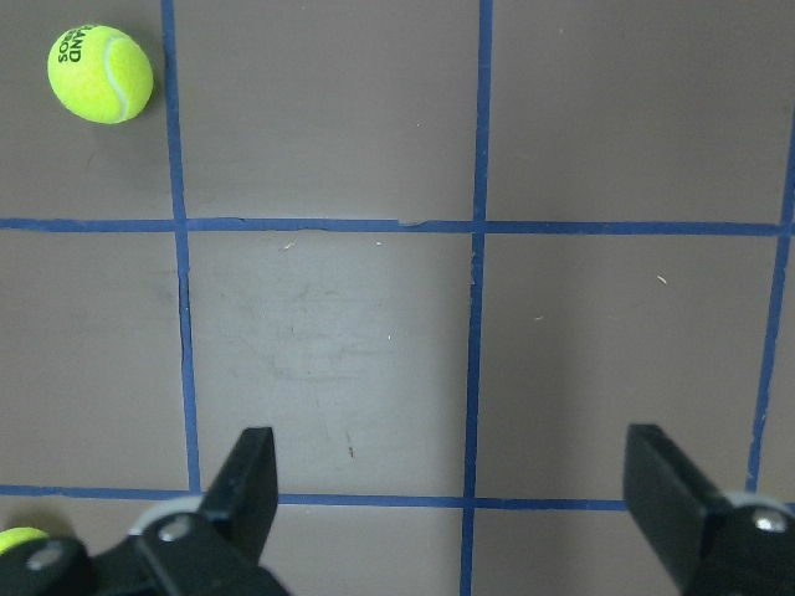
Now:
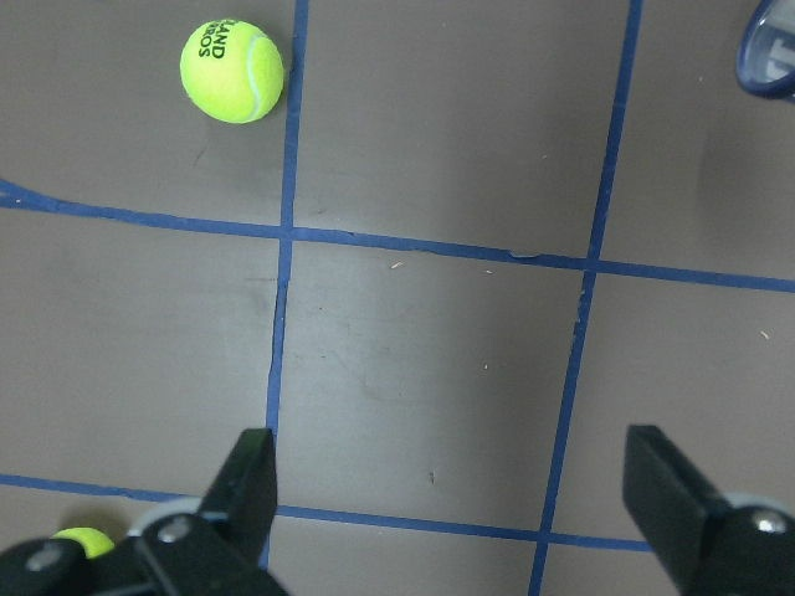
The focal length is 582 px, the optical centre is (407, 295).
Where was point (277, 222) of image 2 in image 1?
[170, 216]
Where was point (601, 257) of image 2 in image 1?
[487, 218]
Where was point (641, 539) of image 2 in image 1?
[568, 497]
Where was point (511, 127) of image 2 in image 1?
[381, 99]
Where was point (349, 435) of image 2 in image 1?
[266, 417]
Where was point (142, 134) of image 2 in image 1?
[34, 145]
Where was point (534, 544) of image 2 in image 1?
[461, 511]
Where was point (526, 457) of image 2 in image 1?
[441, 424]
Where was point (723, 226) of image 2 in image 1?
[604, 175]
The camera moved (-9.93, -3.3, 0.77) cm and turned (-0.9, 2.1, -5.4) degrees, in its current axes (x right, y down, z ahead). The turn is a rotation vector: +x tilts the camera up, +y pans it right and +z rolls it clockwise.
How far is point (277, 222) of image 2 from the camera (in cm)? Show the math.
In image 1: (170, 216)
Lens distortion: small
With the camera's turn undone = (170, 216) rotated by (0.9, -2.1, 5.4) degrees = (153, 182)
Shift in x = 153 - 277 = -124 px
Pixels from centre = 153 - 407 = -254 px
Depth = (focal length × move right - pixels from centre × move ahead) / shift = (582 × (-9.93) - (-254) × 0.77) / (-124) = (-5779.26 - (-195.58)) / (-124) = -5583.68 / (-124) = 45.0 cm
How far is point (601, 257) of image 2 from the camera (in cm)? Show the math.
In image 1: (487, 218)
Lens distortion: small
With the camera's turn undone = (487, 218) rotated by (0.9, -2.1, 5.4) degrees = (473, 216)
Shift in x = 473 - 601 = -128 px
Pixels from centre = 473 - 407 = 66 px
Depth = (focal length × move right - pixels from centre × move ahead) / shift = (582 × (-9.93) - 66 × 0.77) / (-128) = (-5779.26 - 50.82) / (-128) = -5830.08 / (-128) = 45.5 cm
